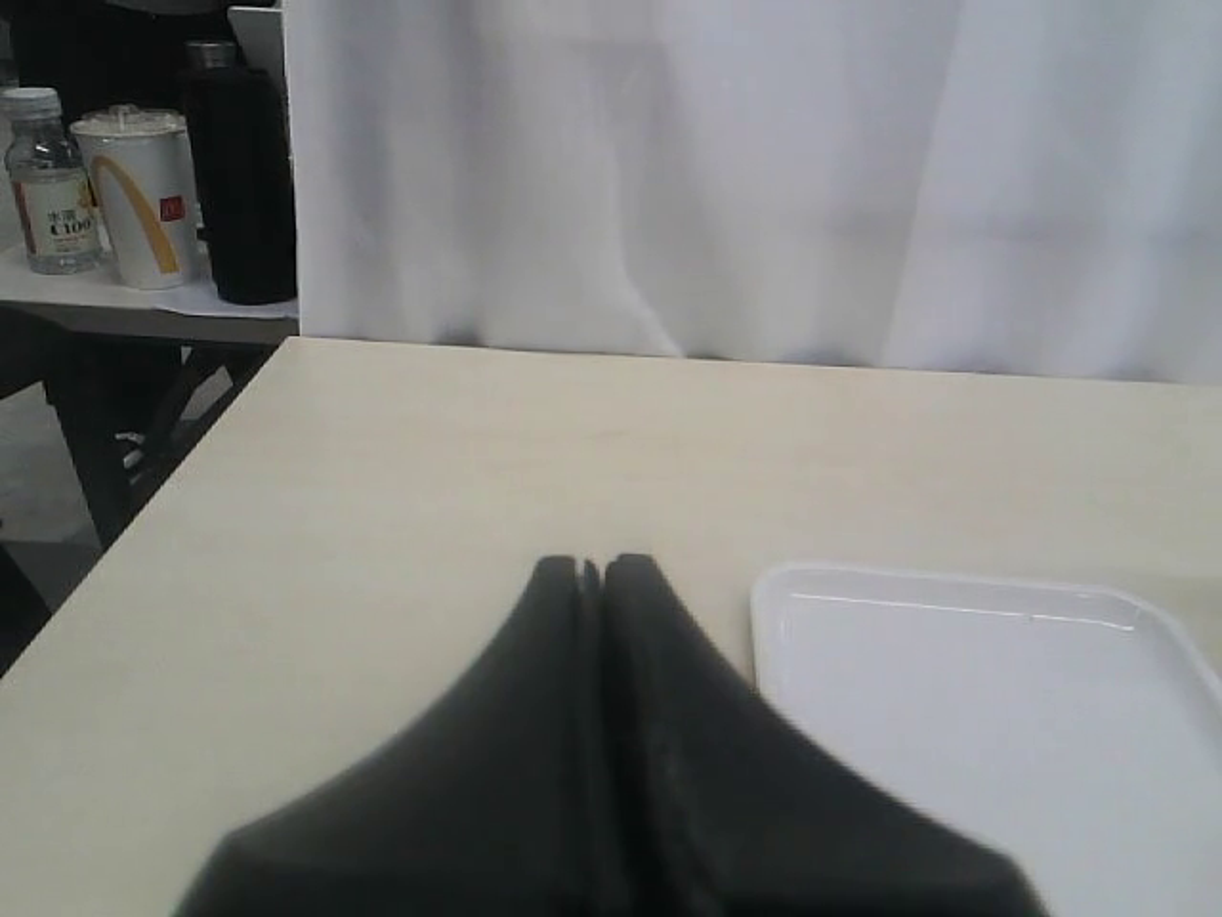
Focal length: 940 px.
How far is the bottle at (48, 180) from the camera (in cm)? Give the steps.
Real span ≈ 16.0 cm
Edges: (27, 86), (70, 274)
Apparent span = √((70 - 27)² + (274 - 86)²) = 193 px
Depth = focal length · real span / apparent span = 940 · 16.0 / 193 = 77.9 cm
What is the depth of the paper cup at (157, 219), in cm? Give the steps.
Real span ≈ 15.0 cm
Edges: (123, 108), (177, 285)
Apparent span = √((177 - 123)² + (285 - 108)²) = 185 px
Depth = focal length · real span / apparent span = 940 · 15.0 / 185 = 76.2 cm
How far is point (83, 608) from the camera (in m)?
0.436
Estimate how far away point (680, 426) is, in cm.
60.8
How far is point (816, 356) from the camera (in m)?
0.692
